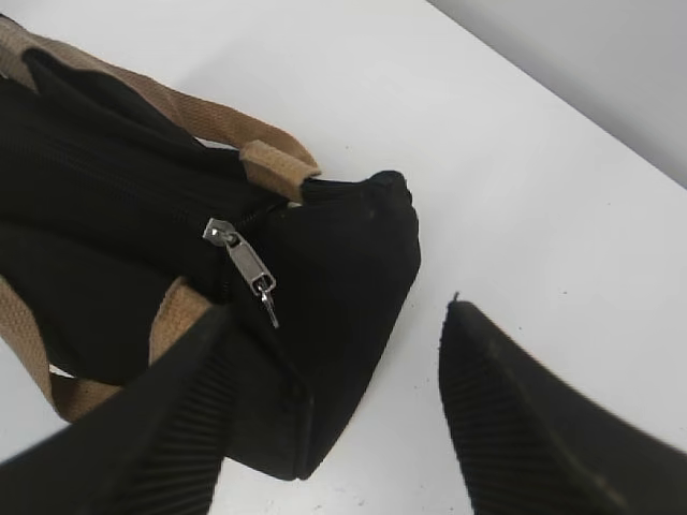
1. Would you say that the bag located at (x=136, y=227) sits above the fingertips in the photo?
yes
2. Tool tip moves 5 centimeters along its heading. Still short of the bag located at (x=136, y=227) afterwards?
yes
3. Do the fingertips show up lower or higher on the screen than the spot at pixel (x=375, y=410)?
higher
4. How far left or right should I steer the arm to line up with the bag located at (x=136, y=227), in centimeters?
left: 7.0 centimeters
